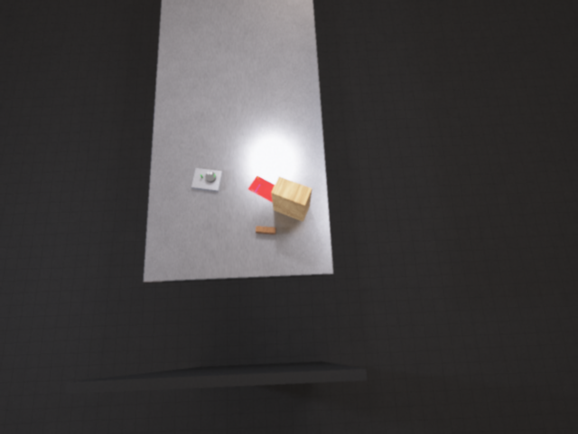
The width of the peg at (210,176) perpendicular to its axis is 1.2 inches.
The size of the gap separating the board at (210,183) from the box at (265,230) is 6.3 inches.
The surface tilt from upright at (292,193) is 89°.
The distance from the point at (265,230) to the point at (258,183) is 6.2 inches.
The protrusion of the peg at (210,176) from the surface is 0.5 inches.
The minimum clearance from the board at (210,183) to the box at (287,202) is 6.9 inches.
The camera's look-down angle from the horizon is 72°.
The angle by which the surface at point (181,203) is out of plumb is 90°.
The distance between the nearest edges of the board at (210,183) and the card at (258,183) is 3.4 inches.
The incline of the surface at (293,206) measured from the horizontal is 89°.
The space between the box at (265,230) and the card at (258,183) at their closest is 3.3 inches.
